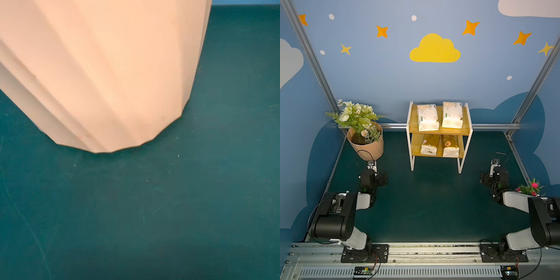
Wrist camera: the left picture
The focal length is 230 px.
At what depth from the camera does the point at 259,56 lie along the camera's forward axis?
23.8 centimetres

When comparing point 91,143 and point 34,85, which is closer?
point 34,85

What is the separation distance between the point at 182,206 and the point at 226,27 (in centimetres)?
22.1

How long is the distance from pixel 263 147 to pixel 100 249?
137 mm

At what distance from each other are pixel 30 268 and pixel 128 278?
6.0 cm

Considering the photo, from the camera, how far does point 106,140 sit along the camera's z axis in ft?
0.524

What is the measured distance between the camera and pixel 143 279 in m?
0.130

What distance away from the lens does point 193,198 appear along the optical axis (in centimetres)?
15.6

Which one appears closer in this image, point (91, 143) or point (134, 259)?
point (134, 259)

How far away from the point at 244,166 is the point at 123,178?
3.55 inches

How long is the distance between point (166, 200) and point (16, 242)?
99mm

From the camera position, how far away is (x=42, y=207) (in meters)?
0.169

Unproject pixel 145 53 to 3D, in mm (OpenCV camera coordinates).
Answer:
(3, -38, 116)

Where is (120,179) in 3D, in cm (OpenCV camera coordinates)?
(-1.3, 2.8, 17.3)

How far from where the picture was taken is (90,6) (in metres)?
0.093

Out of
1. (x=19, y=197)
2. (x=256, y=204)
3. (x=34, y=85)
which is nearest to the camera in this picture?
(x=34, y=85)

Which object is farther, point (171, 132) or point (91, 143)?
point (171, 132)

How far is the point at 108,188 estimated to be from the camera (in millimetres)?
170

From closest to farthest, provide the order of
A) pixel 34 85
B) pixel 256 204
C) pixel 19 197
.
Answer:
pixel 34 85 < pixel 256 204 < pixel 19 197

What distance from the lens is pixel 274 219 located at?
0.138 metres

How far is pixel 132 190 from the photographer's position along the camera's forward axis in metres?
0.166

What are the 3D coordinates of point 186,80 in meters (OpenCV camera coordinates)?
(0.032, -0.036, 0.157)

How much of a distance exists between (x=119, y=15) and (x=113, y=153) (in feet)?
0.349
